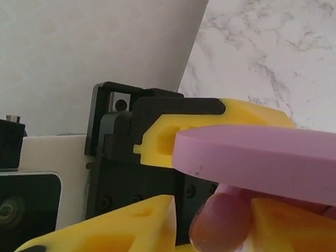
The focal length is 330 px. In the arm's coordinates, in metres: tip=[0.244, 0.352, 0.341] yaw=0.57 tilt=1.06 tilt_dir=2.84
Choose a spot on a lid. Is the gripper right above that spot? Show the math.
Lid: pixel (305, 167)
Where the gripper would land: (213, 210)
Offset right in the image ≈ 0.039 m
Offset up in the image ≈ 0.011 m
Image right, in the arm's axes = (cos(yaw), sin(yaw)) = (cos(0.57), sin(0.57)) = (0.842, 0.540)
Image up, in the arm's axes = (-sin(yaw), cos(yaw)) = (-0.540, 0.842)
Move = offset right × image right + offset up × image up = 0.039 × (0.842, 0.540) + 0.011 × (-0.540, 0.842) = (0.027, 0.030) m
New position = tip + move = (0.244, 0.352) + (0.027, 0.030) = (0.271, 0.382) m
Length of the move = √(0.027² + 0.030²) = 0.040 m
Lined up (within 0.02 m)? 0.040 ≥ 0.02, so no
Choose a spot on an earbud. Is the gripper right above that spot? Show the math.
Earbud: pixel (224, 225)
Where the gripper would land: (213, 210)
Offset right in the image ≈ 0.009 m
Offset up in the image ≈ -0.002 m
Image right, in the arm's axes = (cos(yaw), sin(yaw)) = (cos(0.57), sin(0.57)) = (0.842, 0.540)
Image up, in the arm's axes = (-sin(yaw), cos(yaw)) = (-0.540, 0.842)
Move = offset right × image right + offset up × image up = 0.009 × (0.842, 0.540) + (-0.002) × (-0.540, 0.842) = (0.009, 0.003) m
New position = tip + move = (0.244, 0.352) + (0.009, 0.003) = (0.253, 0.355) m
Length of the move = √(0.009² + 0.003²) = 0.009 m
Lined up (within 0.02 m)? 0.009 < 0.02, so yes
